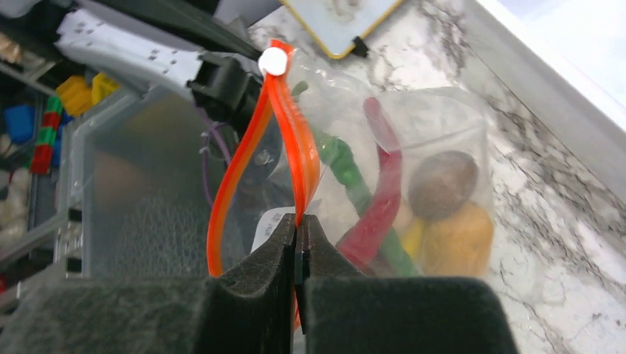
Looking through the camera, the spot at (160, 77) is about 46.9 centimetres away.
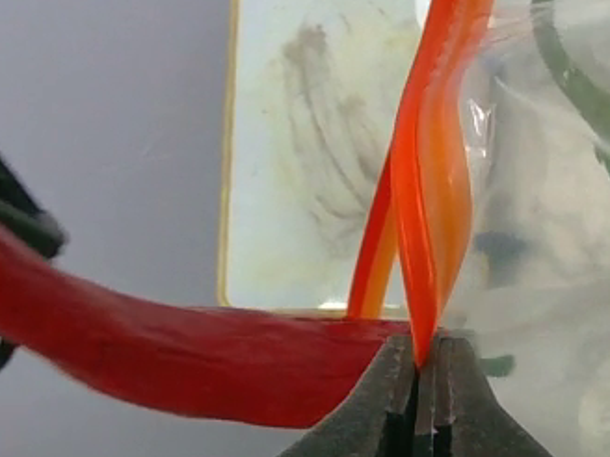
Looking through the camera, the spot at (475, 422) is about 9.6 centimetres away.
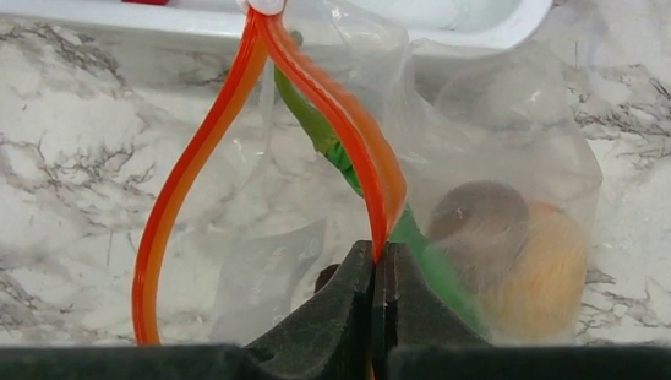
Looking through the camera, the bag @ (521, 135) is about 37.6 centimetres away.
